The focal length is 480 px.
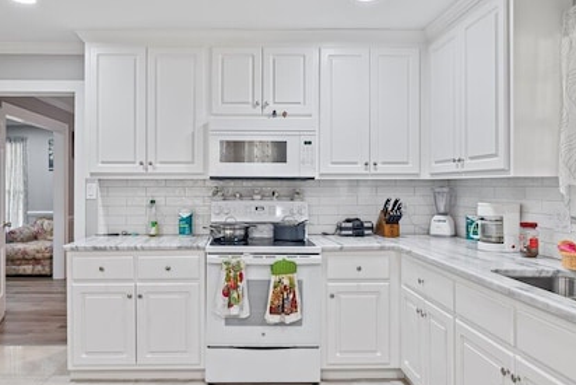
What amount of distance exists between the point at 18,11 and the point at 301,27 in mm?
1889

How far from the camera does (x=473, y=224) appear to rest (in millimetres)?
3332

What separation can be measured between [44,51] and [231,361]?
2.79 m

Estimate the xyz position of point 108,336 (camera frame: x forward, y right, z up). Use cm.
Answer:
(310, -119, -95)

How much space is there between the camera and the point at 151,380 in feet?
10.4

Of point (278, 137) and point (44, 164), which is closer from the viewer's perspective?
point (278, 137)

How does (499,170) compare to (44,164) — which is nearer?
(499,170)

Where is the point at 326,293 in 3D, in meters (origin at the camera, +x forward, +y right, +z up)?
(3.21, 0.24, -0.66)

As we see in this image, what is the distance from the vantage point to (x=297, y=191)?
3.84 metres

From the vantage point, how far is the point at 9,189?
8.23 meters

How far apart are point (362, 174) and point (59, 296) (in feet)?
12.9

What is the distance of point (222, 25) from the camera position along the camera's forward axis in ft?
11.0

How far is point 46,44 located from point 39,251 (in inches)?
146

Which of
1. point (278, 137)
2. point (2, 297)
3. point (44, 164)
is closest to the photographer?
point (278, 137)

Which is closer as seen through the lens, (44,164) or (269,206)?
(269,206)

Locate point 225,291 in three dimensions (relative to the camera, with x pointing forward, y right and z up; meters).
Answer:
(3.05, -0.40, -0.63)

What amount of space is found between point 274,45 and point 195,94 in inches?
26.9

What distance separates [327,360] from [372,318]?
0.40 m

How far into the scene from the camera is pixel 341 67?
11.7 feet

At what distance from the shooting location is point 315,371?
3.16 m

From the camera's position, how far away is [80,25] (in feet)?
10.6

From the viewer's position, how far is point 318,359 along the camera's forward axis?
3.17 m

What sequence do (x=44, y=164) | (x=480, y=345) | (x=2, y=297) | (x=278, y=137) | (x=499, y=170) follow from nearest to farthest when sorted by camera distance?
1. (x=480, y=345)
2. (x=499, y=170)
3. (x=278, y=137)
4. (x=2, y=297)
5. (x=44, y=164)
